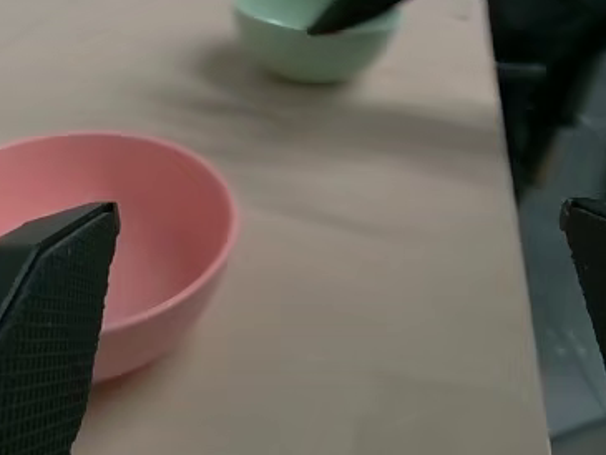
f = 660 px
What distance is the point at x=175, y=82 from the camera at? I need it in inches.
About 18.2 in
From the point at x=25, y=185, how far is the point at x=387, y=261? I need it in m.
About 0.174 m
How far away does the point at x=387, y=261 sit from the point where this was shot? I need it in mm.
About 329 mm
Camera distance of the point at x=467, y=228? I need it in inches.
About 13.9 in
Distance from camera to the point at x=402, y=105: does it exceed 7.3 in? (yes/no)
Yes
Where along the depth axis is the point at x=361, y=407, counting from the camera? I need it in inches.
About 10.3 in
